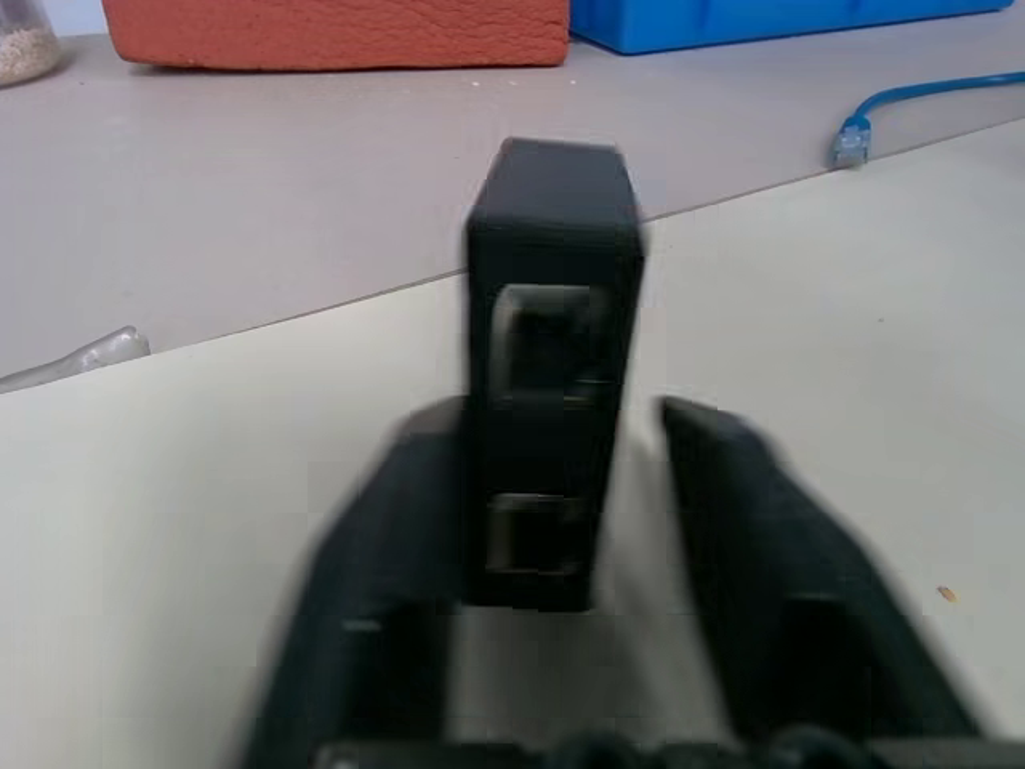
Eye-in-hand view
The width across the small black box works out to 1.8 cm.
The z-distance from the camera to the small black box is 6.8 cm.
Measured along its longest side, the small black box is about 7.0 cm.
